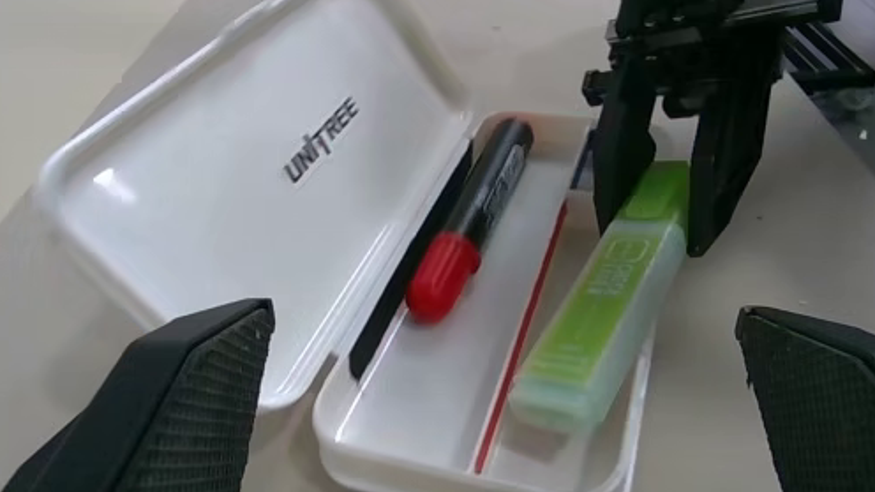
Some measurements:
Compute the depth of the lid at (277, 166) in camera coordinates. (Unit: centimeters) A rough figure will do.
22 cm
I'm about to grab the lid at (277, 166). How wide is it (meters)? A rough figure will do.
0.09 m
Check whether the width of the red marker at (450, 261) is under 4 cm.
Yes
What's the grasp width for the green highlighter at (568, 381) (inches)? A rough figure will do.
1 in
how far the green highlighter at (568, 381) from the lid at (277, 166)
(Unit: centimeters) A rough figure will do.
11 cm
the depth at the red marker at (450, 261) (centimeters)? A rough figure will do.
23 cm
